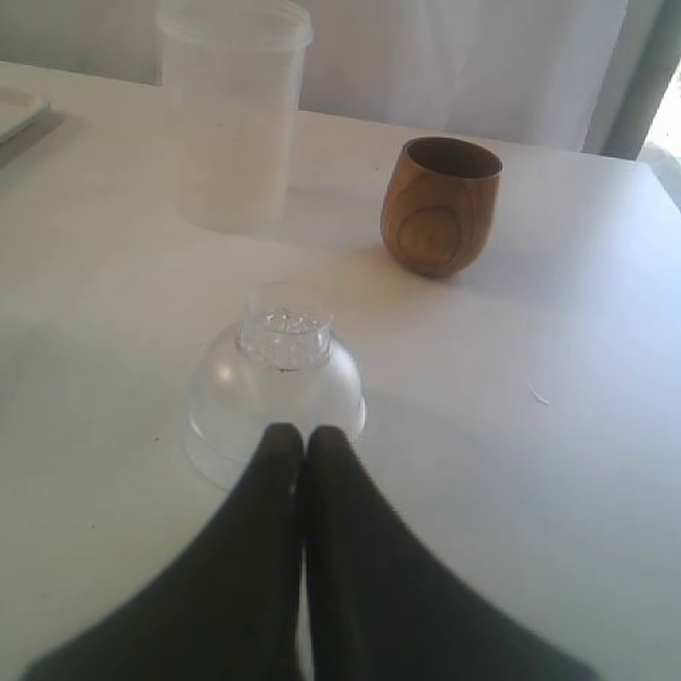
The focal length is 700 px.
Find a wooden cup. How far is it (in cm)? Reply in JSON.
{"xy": [443, 190], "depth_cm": 43.8}
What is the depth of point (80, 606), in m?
0.262
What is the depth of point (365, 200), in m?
0.578
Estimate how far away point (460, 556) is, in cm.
29.8
